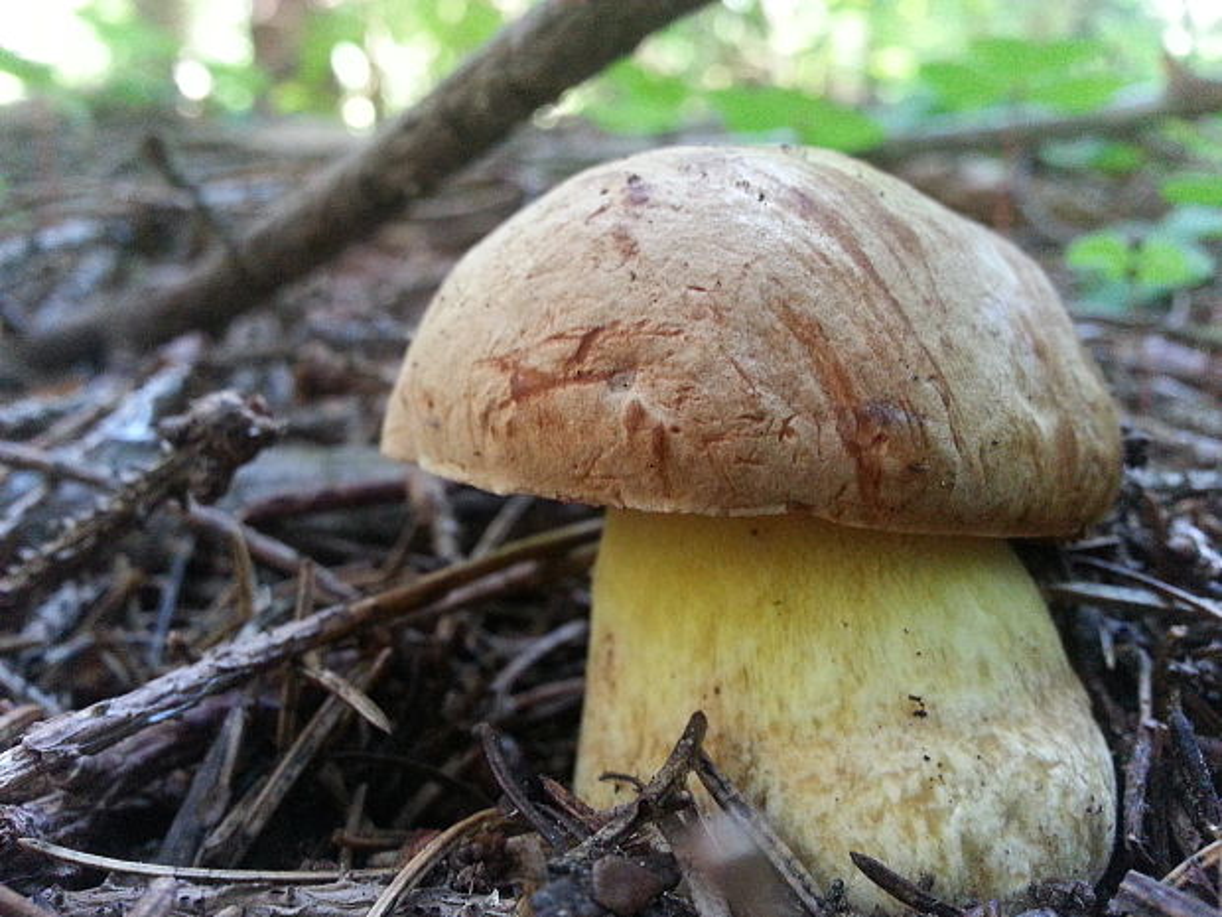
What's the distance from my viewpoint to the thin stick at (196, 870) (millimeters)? 127 mm
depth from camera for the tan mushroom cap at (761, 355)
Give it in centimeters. 12.4 cm
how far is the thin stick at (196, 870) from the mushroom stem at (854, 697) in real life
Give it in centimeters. 7.5 cm
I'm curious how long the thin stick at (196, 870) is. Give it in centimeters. 4.0 cm
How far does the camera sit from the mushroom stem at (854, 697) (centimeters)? 13.8 cm
